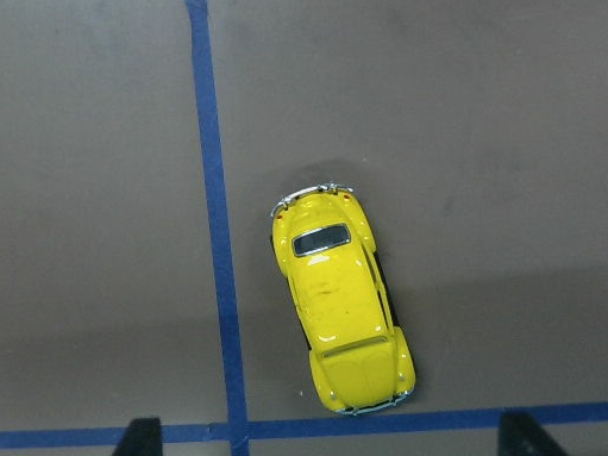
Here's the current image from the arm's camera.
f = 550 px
### Edge to edge, how wide is the yellow beetle car (meters)?
Best guess: 0.043 m.

### Please tell me how long the yellow beetle car is. Answer in meters.
My estimate is 0.113 m.

